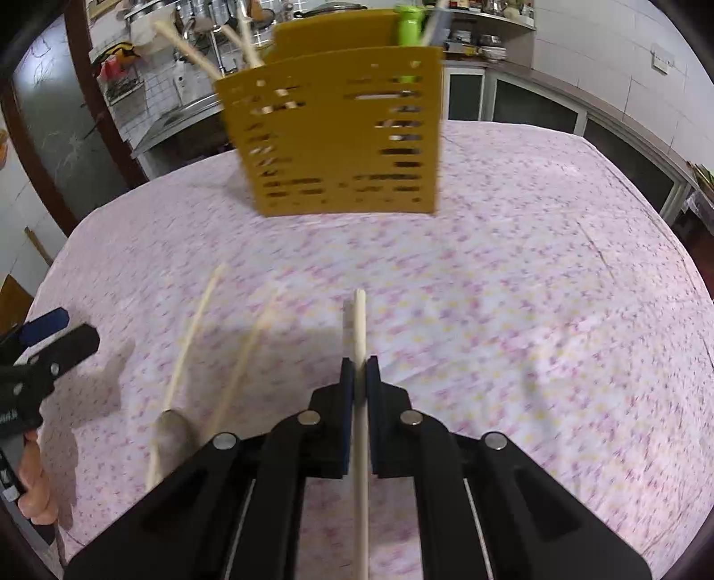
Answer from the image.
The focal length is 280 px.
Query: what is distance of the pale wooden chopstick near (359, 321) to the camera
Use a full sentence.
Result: From the lens, the pale wooden chopstick near (359, 321) is about 14.1 centimeters away.
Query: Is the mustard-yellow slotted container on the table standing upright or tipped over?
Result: standing upright
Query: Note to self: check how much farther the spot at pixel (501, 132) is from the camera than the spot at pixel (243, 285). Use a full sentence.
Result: With the spot at pixel (243, 285) set to zero depth, the spot at pixel (501, 132) sits at 11.4 centimeters.
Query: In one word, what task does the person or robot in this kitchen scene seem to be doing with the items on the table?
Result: Sorting
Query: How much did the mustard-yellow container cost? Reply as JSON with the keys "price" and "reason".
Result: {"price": null, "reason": "The photo doesn't show what the container cost, so I can't tell."}
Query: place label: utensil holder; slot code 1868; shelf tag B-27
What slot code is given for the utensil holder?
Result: The slot code for the utensil holder is 1868.
